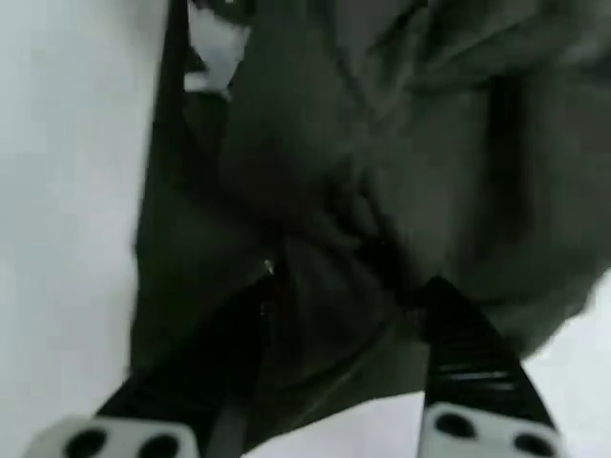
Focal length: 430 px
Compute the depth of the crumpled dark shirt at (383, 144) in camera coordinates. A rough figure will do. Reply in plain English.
The camera is separated from the crumpled dark shirt at (383, 144) by 13 cm.
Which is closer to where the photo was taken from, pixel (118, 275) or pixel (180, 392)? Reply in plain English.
Between pixel (118, 275) and pixel (180, 392), the one that comes first in depth is pixel (180, 392).
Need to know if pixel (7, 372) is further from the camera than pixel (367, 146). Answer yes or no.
yes
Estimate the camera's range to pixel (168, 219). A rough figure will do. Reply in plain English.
From where the picture was taken, pixel (168, 219) is about 14 cm away.
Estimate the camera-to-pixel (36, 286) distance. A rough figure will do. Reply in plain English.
Relative to the camera, pixel (36, 286) sits at a depth of 17 cm.
